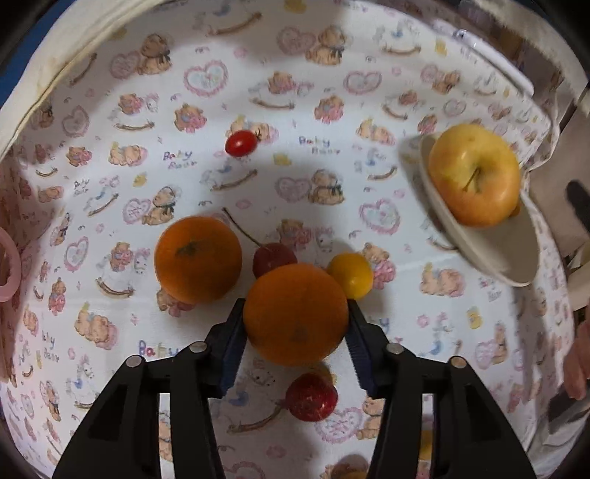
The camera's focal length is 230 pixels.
The width of the dimpled orange at pixel (295, 308) is 0.047 metres.
The range from the camera to the big yellow apple is 0.118 metres.
